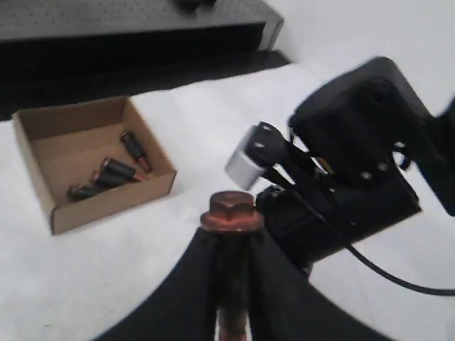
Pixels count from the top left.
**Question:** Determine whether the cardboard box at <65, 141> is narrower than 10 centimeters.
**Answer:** No

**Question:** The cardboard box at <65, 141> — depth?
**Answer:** 50.9 centimeters.

